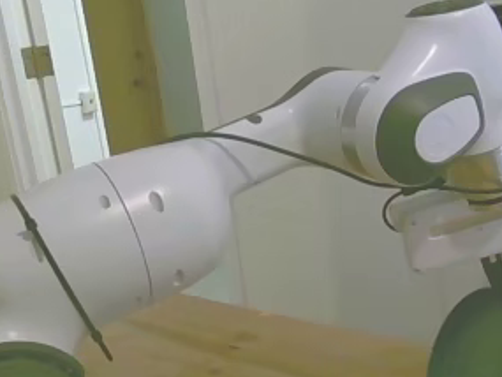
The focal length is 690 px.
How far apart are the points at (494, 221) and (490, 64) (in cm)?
16.4
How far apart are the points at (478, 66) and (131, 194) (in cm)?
31.5
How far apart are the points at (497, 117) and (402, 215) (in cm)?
13.4
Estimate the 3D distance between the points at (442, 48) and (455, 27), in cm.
2.0
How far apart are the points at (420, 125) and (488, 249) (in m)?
0.203
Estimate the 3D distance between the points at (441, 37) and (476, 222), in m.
0.197
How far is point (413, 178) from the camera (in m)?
0.565
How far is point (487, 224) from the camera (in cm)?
67.5
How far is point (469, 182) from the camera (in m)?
0.634
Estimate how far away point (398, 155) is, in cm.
55.1
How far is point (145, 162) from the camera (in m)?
0.473
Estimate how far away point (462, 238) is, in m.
0.684
